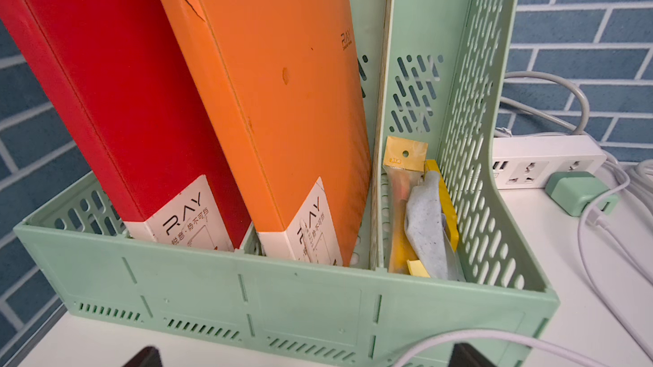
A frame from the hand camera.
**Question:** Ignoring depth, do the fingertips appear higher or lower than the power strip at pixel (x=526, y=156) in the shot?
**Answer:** In the shot, the fingertips appear lower than the power strip at pixel (x=526, y=156).

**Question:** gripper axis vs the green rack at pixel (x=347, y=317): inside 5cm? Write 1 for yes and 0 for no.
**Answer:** 0

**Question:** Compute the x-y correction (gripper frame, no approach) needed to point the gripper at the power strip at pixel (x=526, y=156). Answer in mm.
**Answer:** It's 239mm right and 39mm down.

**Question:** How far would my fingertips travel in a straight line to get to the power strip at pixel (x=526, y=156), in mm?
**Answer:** Distance is 339mm.

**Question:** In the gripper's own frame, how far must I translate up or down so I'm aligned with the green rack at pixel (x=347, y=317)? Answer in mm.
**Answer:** Shift 59mm down.

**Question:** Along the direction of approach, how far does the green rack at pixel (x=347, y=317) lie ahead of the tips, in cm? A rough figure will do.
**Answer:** Approximately 6cm.

